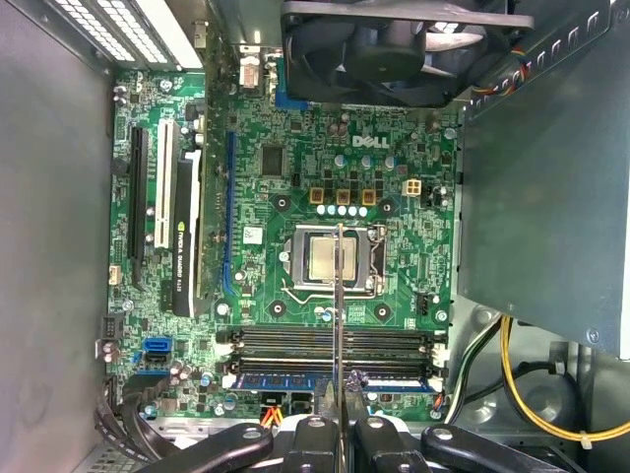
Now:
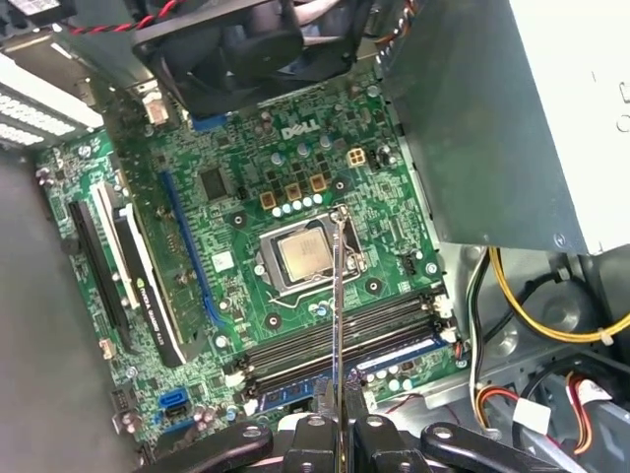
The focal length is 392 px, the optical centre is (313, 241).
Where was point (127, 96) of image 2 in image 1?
[229, 51]
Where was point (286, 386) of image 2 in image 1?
[268, 374]
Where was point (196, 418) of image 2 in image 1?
[172, 371]
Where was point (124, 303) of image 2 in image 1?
[148, 238]
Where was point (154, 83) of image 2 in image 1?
[257, 48]
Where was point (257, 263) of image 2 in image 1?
[284, 249]
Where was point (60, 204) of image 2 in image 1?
[124, 125]
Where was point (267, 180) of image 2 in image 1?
[322, 177]
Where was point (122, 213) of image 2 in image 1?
[188, 156]
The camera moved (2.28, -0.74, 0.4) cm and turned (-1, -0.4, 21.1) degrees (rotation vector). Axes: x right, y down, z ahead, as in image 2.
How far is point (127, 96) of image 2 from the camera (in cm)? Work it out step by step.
In image 1: (229, 51)
Lens distortion: small
Corrected for the turn = (229, 51) rotated by (1, 0.4, -21.1) degrees = (167, 86)
Disparity in x = 167 - 127 = 40 px
Pixels from centre = 167 - 313 = -146 px
Depth = (focal length × move right - pixels from centre × move ahead) / disparity = (392 × 2.28 - (-146) × 0.4) / 40 = (893.76 - (-58.4)) / 40 = 952.16 / 40 = 23.8 cm
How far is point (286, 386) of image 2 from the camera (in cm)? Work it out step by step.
In image 1: (268, 374)
Lens distortion: small
Corrected for the turn = (268, 374) rotated by (1, 0.4, -21.1) degrees = (320, 373)
Disparity in x = 320 - 286 = 34 px
Pixels from centre = 320 - 313 = 7 px
Depth = (focal length × move right - pixels from centre × move ahead) / disparity = (392 × 2.28 - 7 × 0.4) / 34 = (893.76 - 2.8) / 34 = 890.96 / 34 = 26.2 cm
